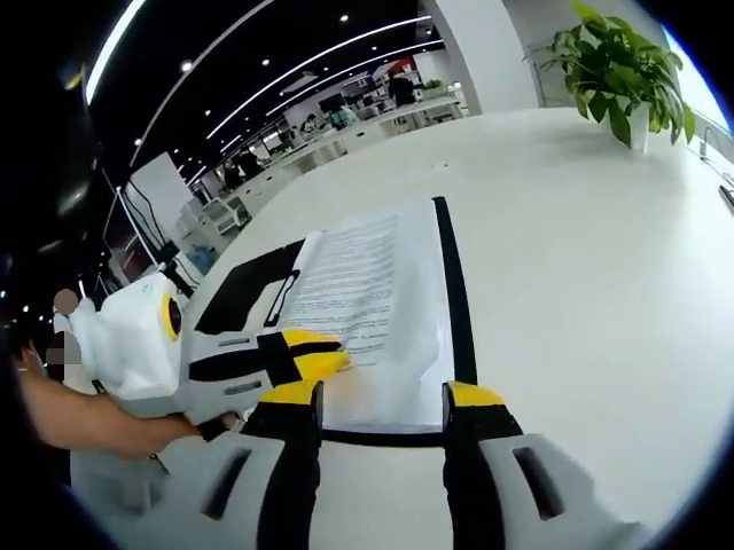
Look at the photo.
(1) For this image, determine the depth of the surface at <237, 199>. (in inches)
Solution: roughly 108.5 in
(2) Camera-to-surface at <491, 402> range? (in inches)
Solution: roughly 3.1 in
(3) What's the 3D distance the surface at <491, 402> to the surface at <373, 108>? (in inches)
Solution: roughly 171.6 in
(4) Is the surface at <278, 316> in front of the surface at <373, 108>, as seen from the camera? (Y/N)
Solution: Y
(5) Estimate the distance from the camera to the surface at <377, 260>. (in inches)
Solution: roughly 10.6 in
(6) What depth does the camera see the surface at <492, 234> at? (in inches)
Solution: roughly 9.4 in
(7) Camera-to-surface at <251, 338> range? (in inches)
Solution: roughly 6.8 in
